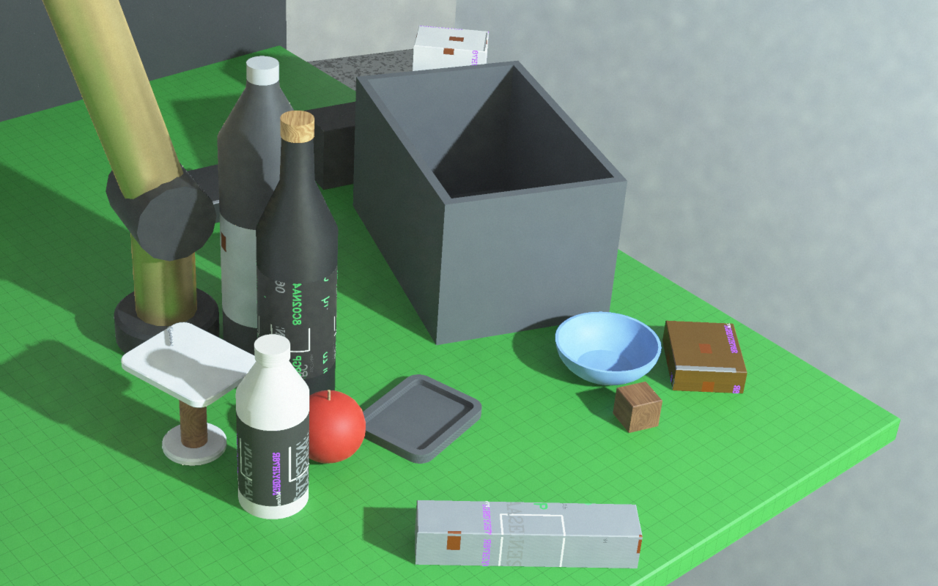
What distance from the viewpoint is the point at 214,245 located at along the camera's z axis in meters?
1.721

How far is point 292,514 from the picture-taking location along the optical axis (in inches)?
53.17

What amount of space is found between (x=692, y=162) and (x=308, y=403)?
38.72 inches

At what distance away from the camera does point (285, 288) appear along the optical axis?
1395mm

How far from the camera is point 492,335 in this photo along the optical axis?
160.4cm

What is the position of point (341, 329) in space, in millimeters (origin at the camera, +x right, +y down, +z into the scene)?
(-134, 39, 1596)

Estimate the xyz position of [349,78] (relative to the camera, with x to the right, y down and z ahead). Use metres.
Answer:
(-0.330, -0.590, 4.158)

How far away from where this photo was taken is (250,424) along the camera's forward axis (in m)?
1.291

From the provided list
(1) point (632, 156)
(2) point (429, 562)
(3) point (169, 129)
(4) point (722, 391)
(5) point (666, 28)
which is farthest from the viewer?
(1) point (632, 156)

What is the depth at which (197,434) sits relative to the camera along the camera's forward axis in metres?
1.399

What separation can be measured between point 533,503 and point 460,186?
609 mm

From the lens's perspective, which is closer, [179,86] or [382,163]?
[382,163]

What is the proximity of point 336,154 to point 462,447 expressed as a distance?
0.516 m

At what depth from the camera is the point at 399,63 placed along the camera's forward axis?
4.262m

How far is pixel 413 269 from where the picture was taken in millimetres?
1620

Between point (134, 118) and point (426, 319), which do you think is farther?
point (426, 319)

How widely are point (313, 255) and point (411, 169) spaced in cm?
23.4
